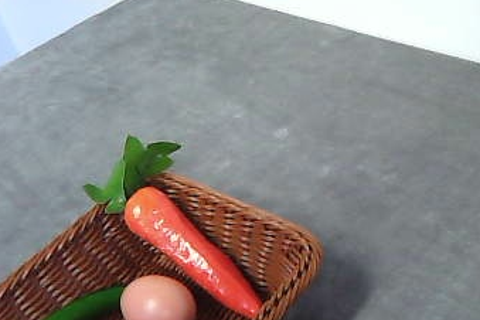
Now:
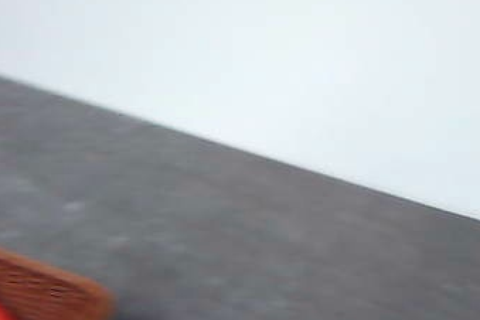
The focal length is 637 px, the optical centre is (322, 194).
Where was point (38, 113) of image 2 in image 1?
[244, 30]
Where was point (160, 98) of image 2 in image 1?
[363, 4]
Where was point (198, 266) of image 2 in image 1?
[411, 200]
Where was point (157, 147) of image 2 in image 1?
[362, 61]
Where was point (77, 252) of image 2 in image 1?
[287, 184]
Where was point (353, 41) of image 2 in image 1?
out of view
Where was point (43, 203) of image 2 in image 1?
[253, 130]
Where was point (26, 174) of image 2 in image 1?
[236, 99]
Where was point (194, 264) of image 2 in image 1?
[406, 197]
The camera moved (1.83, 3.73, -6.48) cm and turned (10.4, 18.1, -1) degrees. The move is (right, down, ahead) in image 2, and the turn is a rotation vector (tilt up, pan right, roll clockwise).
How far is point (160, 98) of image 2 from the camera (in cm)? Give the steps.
In image 1: (363, 4)
Lens distortion: small
With the camera's turn undone = (363, 4) rotated by (-10.4, -18.1, 1) degrees = (162, 121)
Parallax in y = 121 - 98 = 23 px
Pixels from centre = 121 - 194 = -73 px
Depth = (focal length · move down - pixels from centre · move ahead) / parallax = (637 · 3.73 - (-73) · (-6.48)) / 23 = (2376.01 - 473.04) / 23 = 1902.97 / 23 = 82.7 cm
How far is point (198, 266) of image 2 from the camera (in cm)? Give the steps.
In image 1: (411, 200)
Lens distortion: small
With the camera's turn undone = (411, 200) rotated by (-10.4, -18.1, 1) degrees = (206, 318)
Parallax in y = 318 - 266 = 52 px
Pixels from centre = 318 - 194 = 124 px
Depth = (focal length · move down - pixels from centre · move ahead) / parallax = (637 · 3.73 - 124 · (-6.48)) / 52 = (2376.01 - (-803.52)) / 52 = 3179.53 / 52 = 61.1 cm
